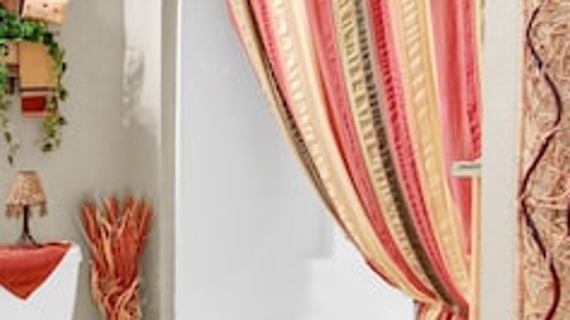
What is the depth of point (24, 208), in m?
2.48
